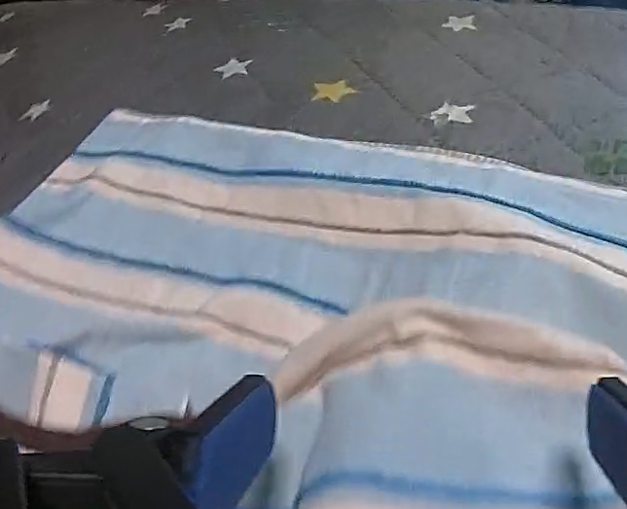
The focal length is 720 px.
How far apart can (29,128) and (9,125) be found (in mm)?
25

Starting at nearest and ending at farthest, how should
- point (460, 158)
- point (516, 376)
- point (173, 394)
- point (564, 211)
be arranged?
point (516, 376), point (173, 394), point (564, 211), point (460, 158)

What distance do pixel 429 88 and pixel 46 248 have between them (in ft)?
0.717

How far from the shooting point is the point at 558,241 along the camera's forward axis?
0.274 m

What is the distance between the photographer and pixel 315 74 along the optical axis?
0.423m

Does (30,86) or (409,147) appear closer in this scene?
(409,147)

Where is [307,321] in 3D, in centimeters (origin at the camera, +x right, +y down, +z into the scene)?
(-0.3, 2.5, 26.9)

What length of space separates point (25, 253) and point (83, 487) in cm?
26.6

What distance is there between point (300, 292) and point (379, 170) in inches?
3.19

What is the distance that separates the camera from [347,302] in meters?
0.273

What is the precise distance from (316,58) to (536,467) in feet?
1.068

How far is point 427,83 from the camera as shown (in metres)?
0.390

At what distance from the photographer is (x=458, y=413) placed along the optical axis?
17.5cm

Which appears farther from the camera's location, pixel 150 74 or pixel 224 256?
pixel 150 74

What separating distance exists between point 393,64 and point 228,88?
3.96 inches

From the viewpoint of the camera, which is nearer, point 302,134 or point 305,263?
point 305,263

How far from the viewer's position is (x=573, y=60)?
38.5cm

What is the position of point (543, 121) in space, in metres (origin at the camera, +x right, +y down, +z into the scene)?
(0.113, -0.066, 0.342)

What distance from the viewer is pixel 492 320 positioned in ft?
0.620

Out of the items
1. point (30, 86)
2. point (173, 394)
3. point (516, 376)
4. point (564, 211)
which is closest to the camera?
point (516, 376)

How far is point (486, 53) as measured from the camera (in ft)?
1.341

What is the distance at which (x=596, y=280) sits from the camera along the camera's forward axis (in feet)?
0.833

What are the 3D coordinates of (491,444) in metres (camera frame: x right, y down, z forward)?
(0.043, 0.047, 0.171)
